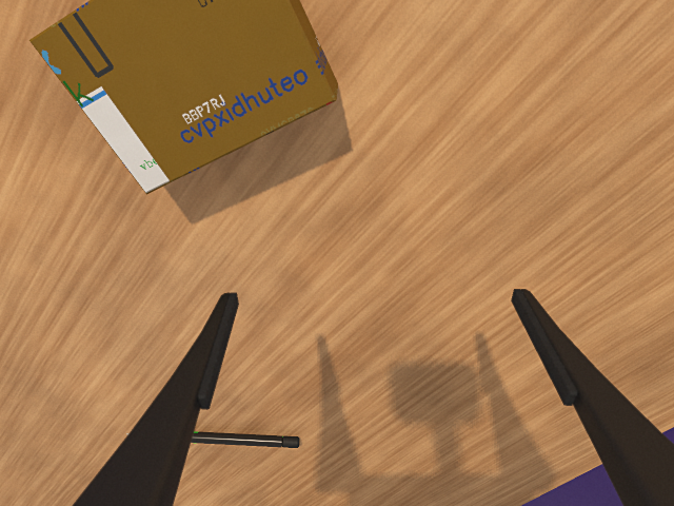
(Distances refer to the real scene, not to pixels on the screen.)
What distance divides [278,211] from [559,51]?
0.457 ft

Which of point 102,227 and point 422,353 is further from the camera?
point 422,353

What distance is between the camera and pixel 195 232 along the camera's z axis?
0.23 meters

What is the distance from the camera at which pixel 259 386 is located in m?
0.29

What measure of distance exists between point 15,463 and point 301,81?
1.196ft

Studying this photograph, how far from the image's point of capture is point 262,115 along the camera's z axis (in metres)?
0.17

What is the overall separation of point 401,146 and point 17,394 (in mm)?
296

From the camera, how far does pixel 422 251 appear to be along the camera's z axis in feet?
0.76

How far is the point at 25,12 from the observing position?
7.05 inches

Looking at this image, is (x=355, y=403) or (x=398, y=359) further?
(x=355, y=403)

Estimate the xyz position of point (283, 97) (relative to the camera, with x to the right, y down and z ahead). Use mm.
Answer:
(-19, -56, 164)

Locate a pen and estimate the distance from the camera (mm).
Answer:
[245, 440], 309 mm

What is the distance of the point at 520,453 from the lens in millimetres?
319

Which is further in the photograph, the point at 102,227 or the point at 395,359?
the point at 395,359

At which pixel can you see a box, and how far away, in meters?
(187, 76), 0.161 meters

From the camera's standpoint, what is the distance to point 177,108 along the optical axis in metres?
0.17

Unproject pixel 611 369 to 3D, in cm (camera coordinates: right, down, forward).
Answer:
(16.7, 7.1, 27.4)

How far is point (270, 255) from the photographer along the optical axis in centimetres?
23.7

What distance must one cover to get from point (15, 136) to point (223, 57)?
4.68 inches
